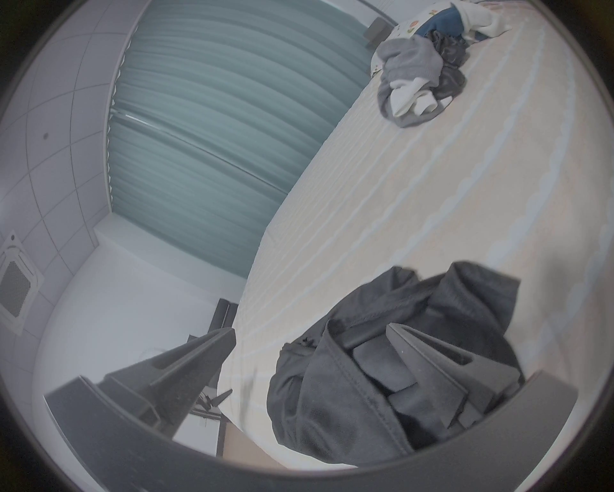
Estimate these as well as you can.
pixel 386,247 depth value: 0.21 metres.
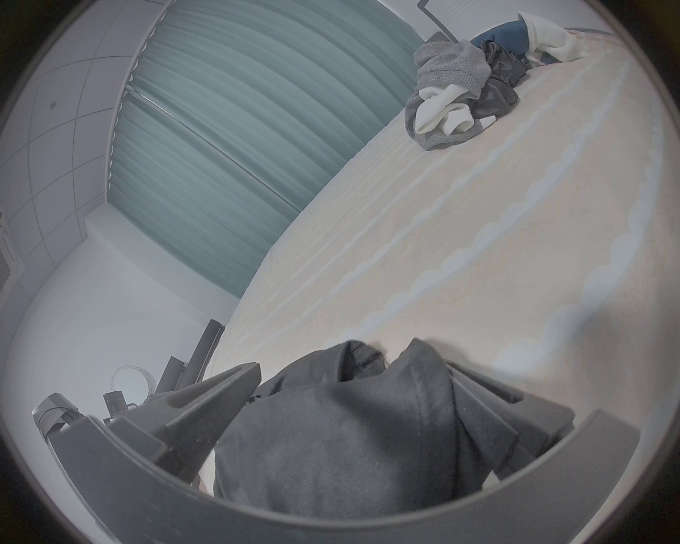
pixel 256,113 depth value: 1.05 metres.
